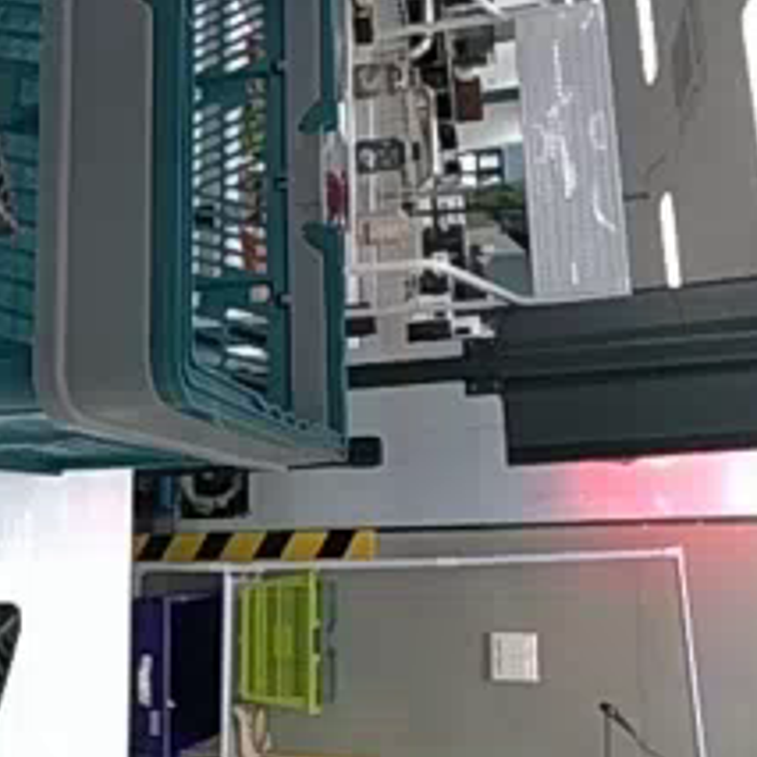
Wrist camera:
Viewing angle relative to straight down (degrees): 80 degrees
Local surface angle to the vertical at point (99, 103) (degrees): 4 degrees
